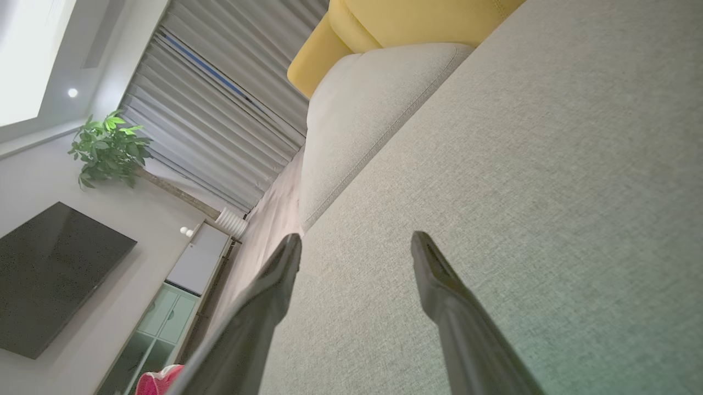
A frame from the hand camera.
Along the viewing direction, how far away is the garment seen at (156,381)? 0.45 metres
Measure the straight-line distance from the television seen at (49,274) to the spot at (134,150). 1.47 metres
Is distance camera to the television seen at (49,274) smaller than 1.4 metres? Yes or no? No
